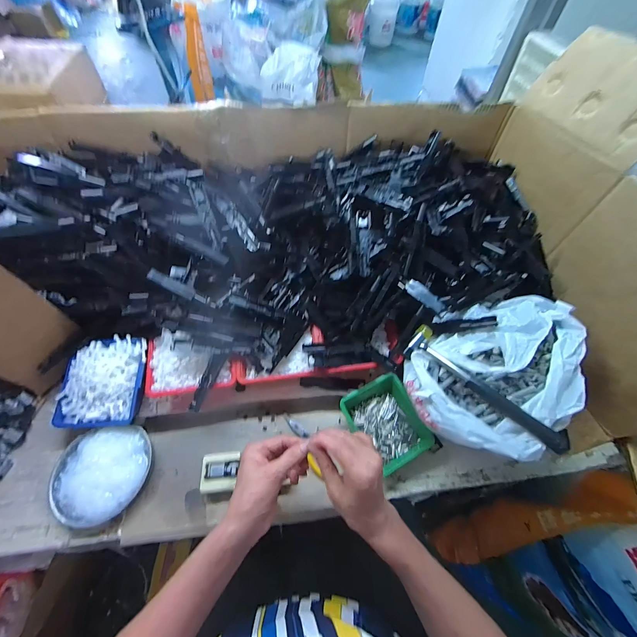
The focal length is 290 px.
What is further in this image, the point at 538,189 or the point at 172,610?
the point at 538,189

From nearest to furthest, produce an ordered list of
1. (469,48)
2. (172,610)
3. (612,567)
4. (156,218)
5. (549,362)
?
(172,610)
(549,362)
(156,218)
(612,567)
(469,48)

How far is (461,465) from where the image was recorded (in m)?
0.478

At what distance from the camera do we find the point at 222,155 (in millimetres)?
549

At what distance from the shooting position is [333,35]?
200.2cm

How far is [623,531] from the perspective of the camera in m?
0.561

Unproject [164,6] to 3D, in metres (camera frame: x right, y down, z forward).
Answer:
(-0.697, -1.410, 1.311)

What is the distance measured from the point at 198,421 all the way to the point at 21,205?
0.421 m

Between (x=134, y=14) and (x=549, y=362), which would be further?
(x=134, y=14)

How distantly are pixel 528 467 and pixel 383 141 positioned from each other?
0.625m

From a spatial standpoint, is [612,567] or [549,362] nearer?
[549,362]

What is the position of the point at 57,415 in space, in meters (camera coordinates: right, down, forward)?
(-0.410, 0.151, 0.466)

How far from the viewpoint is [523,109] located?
0.510 metres

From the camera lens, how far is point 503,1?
37.16 inches

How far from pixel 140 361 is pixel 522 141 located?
783 millimetres

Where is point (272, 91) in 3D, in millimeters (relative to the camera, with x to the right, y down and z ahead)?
(-245, -1214, 1551)

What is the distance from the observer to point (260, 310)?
0.504 metres

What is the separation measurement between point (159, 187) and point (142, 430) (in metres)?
0.411

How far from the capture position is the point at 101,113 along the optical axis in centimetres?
49.3

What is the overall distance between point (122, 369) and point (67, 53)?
2.878 ft

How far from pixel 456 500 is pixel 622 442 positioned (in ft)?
1.812

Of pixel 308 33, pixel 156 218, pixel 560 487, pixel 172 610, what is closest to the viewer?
pixel 172 610

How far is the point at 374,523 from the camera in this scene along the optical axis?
33.2cm
